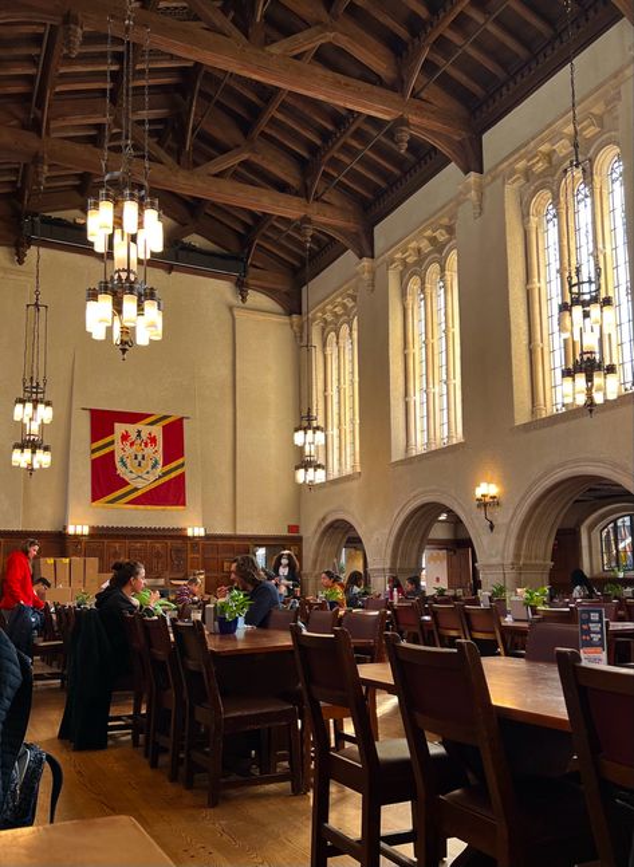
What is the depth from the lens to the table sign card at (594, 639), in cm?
291.8
